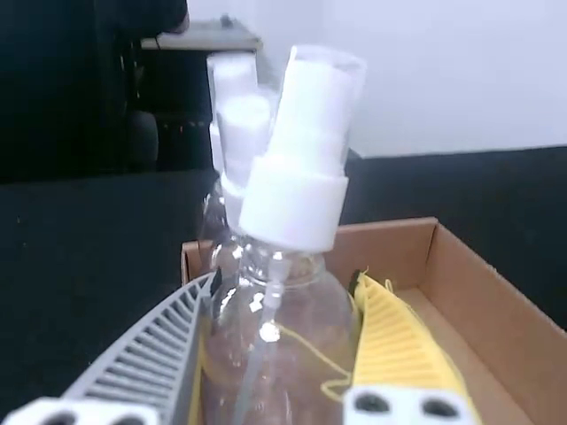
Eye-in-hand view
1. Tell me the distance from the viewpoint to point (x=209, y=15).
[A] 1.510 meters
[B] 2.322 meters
[A]
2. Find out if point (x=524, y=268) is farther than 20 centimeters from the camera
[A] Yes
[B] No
[A]
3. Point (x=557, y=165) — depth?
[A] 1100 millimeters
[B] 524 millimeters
[B]
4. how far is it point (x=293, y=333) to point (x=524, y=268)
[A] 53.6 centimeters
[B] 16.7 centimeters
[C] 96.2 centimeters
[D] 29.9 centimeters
[D]
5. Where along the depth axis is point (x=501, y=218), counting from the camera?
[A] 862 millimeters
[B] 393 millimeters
[B]
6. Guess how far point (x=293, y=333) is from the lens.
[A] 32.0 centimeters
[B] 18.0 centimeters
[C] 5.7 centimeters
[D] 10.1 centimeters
[D]
